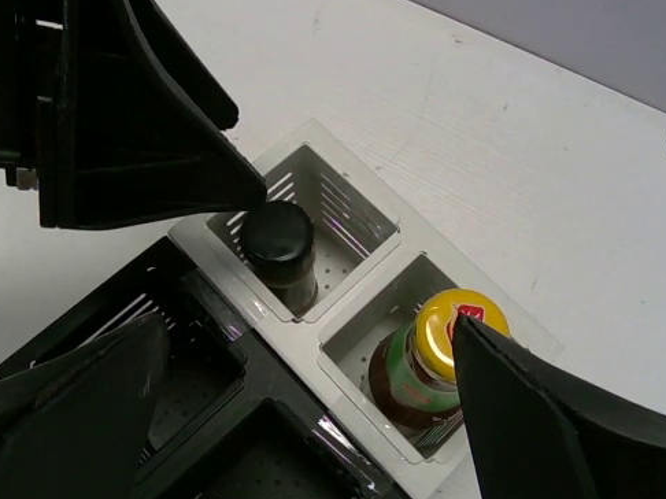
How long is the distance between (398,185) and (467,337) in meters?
0.321

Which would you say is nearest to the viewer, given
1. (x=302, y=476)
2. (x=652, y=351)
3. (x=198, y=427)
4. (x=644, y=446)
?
(x=644, y=446)

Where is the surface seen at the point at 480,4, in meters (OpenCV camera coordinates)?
(0.133, -0.220, 0.489)

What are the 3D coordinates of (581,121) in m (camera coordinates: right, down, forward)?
(0.220, -0.113, 0.477)

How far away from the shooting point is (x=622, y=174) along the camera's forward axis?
1.501ft

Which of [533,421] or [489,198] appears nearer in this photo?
[533,421]

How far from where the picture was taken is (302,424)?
0.251 meters

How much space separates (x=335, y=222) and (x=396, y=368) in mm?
153

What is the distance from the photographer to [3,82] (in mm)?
165

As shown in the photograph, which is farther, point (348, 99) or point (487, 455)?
point (348, 99)

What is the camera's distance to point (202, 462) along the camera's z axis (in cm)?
25.4

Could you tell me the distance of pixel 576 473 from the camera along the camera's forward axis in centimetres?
7.6

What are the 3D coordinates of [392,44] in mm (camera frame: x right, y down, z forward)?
(55, -190, 503)

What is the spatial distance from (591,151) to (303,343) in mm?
337

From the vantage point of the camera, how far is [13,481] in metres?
0.076

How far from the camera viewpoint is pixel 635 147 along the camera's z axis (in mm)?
468

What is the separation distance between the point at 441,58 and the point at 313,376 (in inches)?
13.93

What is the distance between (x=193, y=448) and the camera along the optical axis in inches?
9.82

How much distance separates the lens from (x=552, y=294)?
1.364 ft

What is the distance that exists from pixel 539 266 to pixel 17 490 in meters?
0.406

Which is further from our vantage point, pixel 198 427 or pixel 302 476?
pixel 302 476

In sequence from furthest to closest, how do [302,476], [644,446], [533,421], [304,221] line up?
[302,476], [304,221], [533,421], [644,446]

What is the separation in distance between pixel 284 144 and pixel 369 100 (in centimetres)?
19.4
